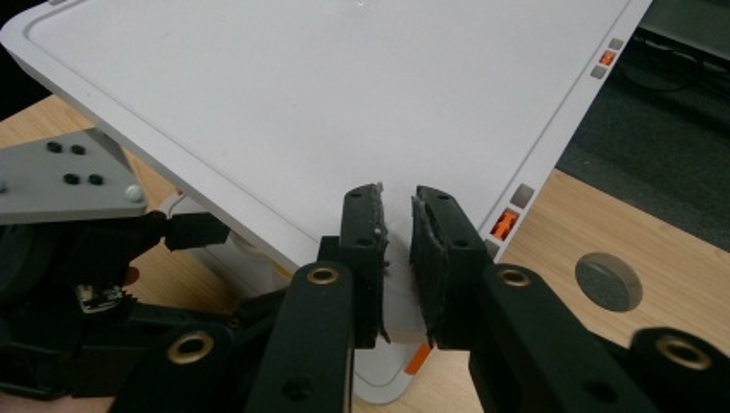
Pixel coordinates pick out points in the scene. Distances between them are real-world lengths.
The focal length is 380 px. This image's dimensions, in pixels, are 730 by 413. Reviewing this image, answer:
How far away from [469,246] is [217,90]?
12.7 cm

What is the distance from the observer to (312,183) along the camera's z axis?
127 mm

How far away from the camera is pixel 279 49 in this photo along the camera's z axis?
171mm

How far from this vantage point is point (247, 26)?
18.1 cm

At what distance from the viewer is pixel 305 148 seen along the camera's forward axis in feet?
0.447

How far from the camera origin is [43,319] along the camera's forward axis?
13.6cm

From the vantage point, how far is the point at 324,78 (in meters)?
0.160

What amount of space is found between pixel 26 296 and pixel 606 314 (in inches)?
13.25

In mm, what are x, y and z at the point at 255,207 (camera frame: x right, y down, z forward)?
(-34, 0, 118)

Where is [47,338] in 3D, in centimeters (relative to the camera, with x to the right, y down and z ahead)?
(-11.3, 4.7, 13.2)

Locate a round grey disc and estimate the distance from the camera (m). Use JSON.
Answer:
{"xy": [608, 281], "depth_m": 0.291}

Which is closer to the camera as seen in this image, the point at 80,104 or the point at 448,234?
the point at 448,234

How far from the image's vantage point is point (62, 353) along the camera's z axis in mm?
132

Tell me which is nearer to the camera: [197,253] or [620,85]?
[197,253]

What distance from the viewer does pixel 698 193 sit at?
1126 millimetres

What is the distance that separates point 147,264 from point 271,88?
0.695 feet

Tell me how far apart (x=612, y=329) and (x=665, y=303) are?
5.2 centimetres

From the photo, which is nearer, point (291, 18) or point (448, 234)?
point (448, 234)
